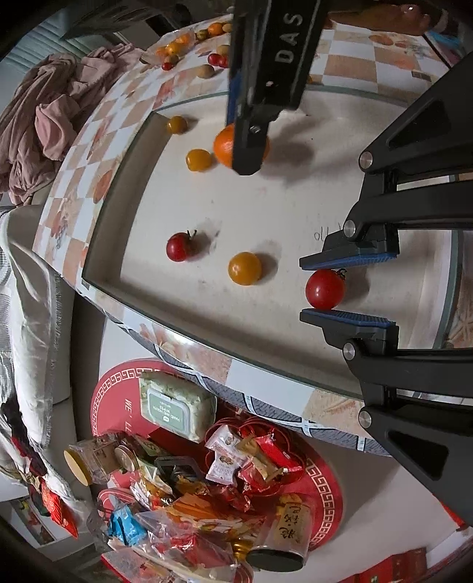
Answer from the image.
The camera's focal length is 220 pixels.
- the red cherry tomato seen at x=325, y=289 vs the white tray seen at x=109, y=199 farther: the white tray
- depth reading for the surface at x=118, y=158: 24 cm
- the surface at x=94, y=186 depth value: 26 cm
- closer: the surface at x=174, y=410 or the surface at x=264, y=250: the surface at x=264, y=250
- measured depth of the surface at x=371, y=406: 6 cm
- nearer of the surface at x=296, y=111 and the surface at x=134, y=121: the surface at x=296, y=111
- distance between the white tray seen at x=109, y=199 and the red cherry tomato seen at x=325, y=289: 22 cm
